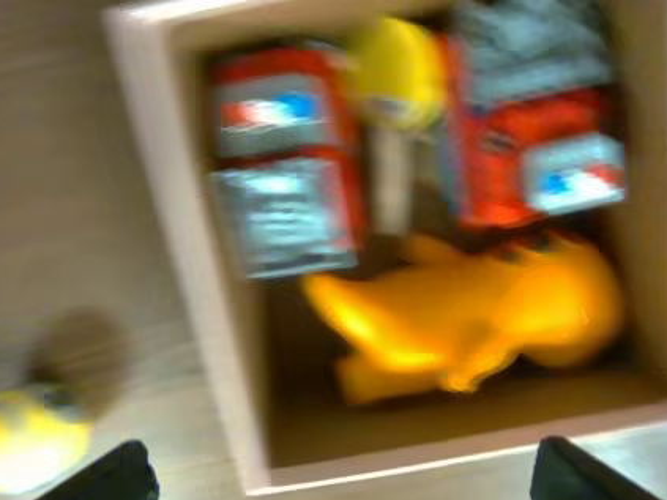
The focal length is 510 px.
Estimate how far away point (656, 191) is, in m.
0.20
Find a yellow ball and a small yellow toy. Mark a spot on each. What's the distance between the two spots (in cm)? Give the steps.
Yellow ball: at (22, 440), depth ≈ 26.5 cm
Small yellow toy: at (439, 322), depth ≈ 23.5 cm
Gap in the image plane ≈ 22.1 cm
Depth gap = 26.5 − 23.5 = 3.0 cm
Distance = √(gap in the image plane² + depth gap²) = √(22.1² + 3.0²) = 22.3 cm
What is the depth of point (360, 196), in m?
0.27
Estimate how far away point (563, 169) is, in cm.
19.4
